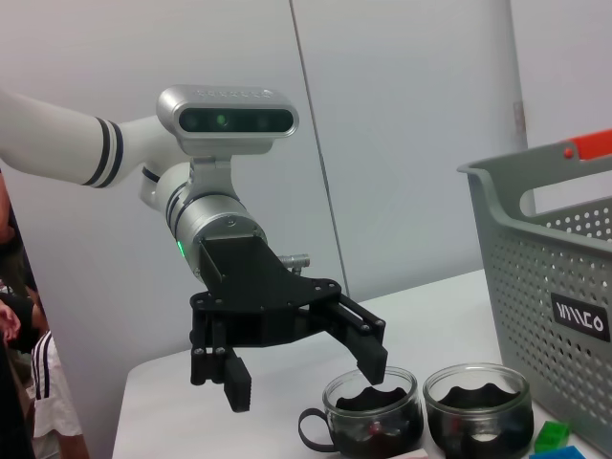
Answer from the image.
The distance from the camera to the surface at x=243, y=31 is 76.2 cm.
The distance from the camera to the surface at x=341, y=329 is 37.8 cm.
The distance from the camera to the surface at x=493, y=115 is 84.8 cm.
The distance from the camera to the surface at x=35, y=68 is 72.0 cm.
